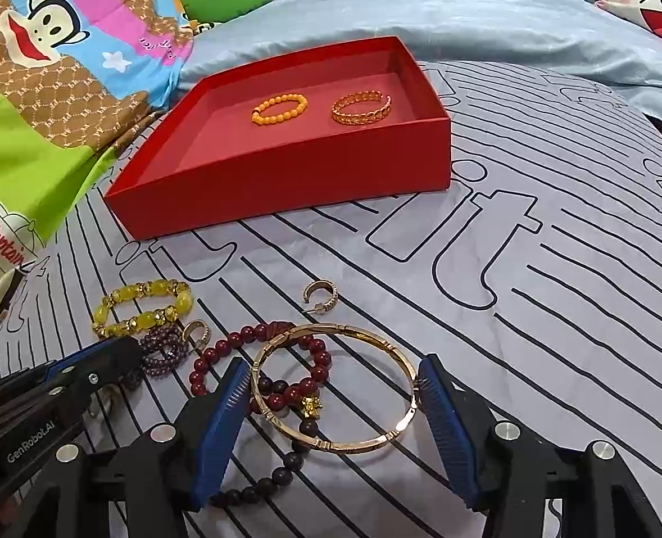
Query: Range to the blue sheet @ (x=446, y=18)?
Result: 41.6 centimetres
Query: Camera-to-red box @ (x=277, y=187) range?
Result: 20.8 centimetres
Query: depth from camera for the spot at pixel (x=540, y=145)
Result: 22.1 centimetres
